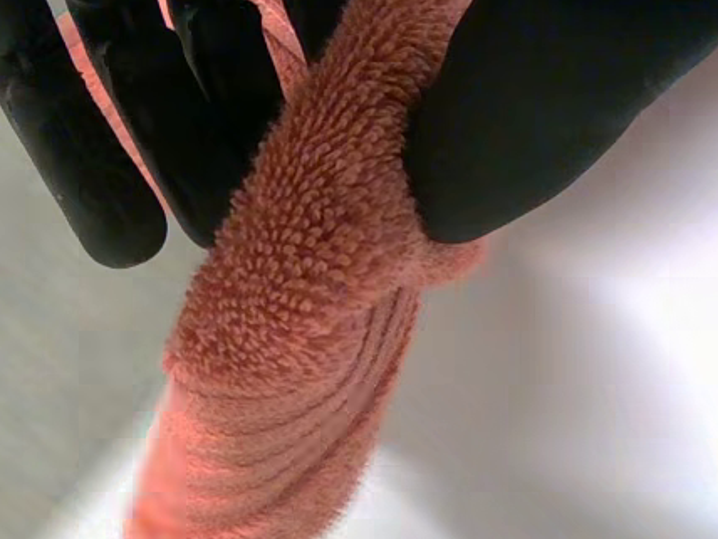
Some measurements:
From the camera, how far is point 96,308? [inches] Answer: 24.1in
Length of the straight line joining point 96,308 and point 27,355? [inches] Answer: 2.9in
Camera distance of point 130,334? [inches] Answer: 24.7in
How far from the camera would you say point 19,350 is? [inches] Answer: 22.9in
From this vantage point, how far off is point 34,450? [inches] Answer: 23.3in
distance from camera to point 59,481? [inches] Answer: 23.8in
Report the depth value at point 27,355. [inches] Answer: 23.0in
